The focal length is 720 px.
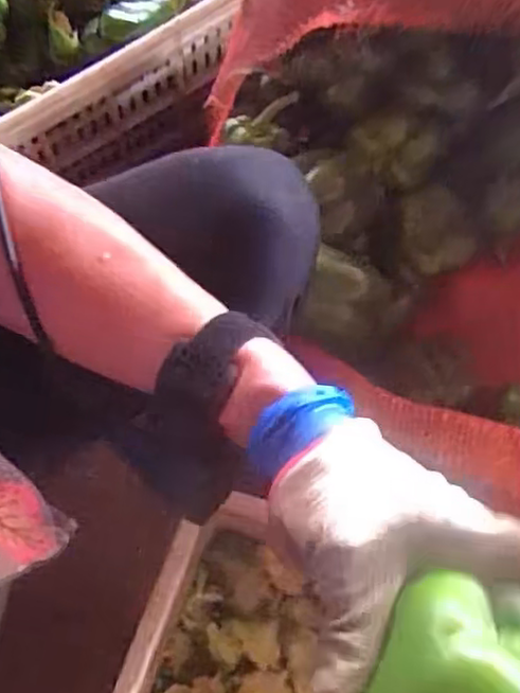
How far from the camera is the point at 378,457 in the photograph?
313mm

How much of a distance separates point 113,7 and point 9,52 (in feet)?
0.39

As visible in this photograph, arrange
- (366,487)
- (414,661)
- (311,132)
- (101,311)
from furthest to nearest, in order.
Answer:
(311,132), (101,311), (366,487), (414,661)

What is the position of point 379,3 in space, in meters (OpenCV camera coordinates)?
(0.089, -0.258, 0.539)

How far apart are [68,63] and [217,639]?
1.938 ft

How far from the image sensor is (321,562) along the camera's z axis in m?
0.29

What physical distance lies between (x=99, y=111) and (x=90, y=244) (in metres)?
0.42

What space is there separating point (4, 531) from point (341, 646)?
0.867ft

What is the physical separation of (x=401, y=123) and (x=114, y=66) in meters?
0.27

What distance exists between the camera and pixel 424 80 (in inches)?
23.87

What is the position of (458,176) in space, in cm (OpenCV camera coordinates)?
(17.7, -15.4, 65.7)

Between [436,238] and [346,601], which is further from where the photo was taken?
[436,238]

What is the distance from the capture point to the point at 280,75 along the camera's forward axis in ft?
2.15

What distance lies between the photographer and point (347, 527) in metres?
0.29

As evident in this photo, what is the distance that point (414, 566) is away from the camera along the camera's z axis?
0.29 meters

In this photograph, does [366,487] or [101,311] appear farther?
[101,311]

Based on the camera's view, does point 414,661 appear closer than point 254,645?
Yes

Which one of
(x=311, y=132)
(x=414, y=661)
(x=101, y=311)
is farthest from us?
(x=311, y=132)

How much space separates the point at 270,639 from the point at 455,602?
0.46 m

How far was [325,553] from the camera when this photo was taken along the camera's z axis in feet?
0.96

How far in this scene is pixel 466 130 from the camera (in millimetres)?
631

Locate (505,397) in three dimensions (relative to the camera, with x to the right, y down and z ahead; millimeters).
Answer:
(195, 40, 593)

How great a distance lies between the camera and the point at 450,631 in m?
0.27
